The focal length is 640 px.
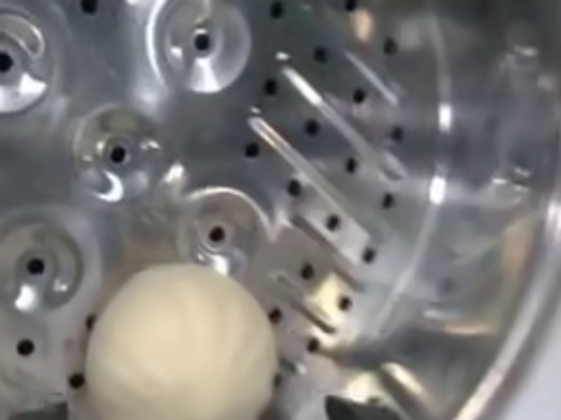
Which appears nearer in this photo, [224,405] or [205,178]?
[224,405]

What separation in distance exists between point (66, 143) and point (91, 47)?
0.034 metres

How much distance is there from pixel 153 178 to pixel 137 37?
0.165 ft

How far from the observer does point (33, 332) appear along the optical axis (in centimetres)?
22.6

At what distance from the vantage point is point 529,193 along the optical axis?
0.247m

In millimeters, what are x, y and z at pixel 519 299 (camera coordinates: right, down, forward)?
(85, 33, 244)

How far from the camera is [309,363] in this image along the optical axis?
27.6 cm

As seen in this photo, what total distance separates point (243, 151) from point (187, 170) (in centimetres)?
2.4

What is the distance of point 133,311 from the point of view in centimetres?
21.2

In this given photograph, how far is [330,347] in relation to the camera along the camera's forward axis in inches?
10.99

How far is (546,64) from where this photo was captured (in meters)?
0.234

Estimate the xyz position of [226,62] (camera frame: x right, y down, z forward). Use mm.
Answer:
(-21, -54, 242)

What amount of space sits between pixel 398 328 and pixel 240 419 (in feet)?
0.267

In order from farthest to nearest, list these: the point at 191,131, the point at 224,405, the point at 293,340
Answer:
the point at 293,340
the point at 191,131
the point at 224,405

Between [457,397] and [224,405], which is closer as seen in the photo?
[224,405]

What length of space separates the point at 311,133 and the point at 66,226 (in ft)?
0.340

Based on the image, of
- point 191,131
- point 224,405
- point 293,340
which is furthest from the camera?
point 293,340

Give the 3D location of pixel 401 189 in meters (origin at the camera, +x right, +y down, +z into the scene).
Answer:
(0.050, -0.008, 0.282)

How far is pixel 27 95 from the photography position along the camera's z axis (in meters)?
0.212

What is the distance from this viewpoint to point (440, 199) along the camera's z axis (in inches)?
11.13

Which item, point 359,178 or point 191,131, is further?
point 359,178

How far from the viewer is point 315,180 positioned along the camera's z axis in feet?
0.873

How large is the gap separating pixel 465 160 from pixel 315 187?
6.1 centimetres
